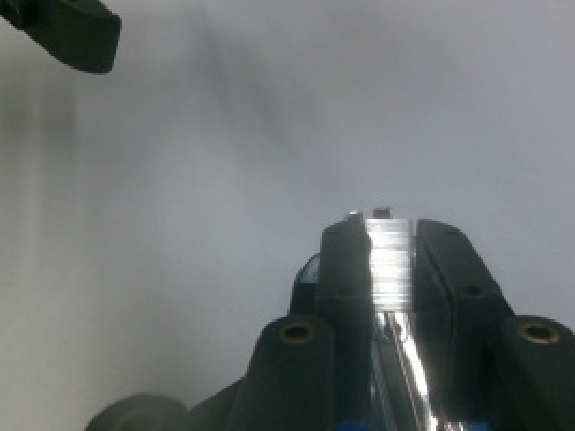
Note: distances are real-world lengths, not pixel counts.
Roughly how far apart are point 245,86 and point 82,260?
11.7 cm

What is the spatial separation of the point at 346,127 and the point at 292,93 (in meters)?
0.038

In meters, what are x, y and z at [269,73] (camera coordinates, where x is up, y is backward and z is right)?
(0.076, -0.254, -0.009)

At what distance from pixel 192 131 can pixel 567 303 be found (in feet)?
0.596

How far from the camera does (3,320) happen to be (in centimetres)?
18.8

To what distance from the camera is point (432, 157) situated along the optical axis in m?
0.205

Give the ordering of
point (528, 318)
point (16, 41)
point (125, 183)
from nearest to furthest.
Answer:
1. point (528, 318)
2. point (125, 183)
3. point (16, 41)

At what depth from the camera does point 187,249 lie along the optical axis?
0.195 m

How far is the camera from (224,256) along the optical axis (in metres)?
0.191

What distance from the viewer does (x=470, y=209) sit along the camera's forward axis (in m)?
0.186

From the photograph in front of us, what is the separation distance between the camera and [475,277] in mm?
75

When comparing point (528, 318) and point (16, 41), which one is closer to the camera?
point (528, 318)

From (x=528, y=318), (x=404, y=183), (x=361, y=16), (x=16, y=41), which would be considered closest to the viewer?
(x=528, y=318)

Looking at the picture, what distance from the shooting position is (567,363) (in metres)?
0.056

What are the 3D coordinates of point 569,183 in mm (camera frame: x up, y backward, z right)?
(14, -185, 120)

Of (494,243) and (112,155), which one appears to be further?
(112,155)

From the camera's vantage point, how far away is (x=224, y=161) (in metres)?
0.221

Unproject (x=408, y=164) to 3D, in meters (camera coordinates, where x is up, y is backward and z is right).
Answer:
(0.023, -0.204, 0.054)

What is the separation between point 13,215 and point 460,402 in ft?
0.688

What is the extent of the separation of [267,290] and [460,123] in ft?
0.395

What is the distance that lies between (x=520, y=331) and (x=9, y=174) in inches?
9.36

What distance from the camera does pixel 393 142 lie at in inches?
8.39

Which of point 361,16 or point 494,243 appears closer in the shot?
point 494,243
